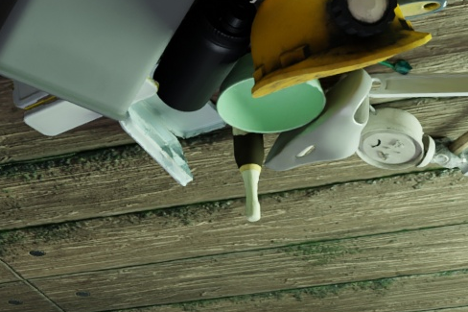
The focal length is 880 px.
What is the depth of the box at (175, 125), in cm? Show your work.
Edge pixels: (119, 122), (192, 171)
Actual size ≈ 12.9 cm
Size in pixels = sqrt((192 - 119)^2 + (171 - 122)^2) = 88 px
Depth = focal length * actual size / size in pixels = 880 * 12.9 / 88 = 129.0 cm
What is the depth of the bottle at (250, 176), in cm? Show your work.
Edge pixels: (247, 132), (254, 222)
Actual size ≈ 13.3 cm
Size in pixels = sqrt((254 - 247)^2 + (222 - 132)^2) = 90 px
Depth = focal length * actual size / size in pixels = 880 * 13.3 / 90 = 130.0 cm
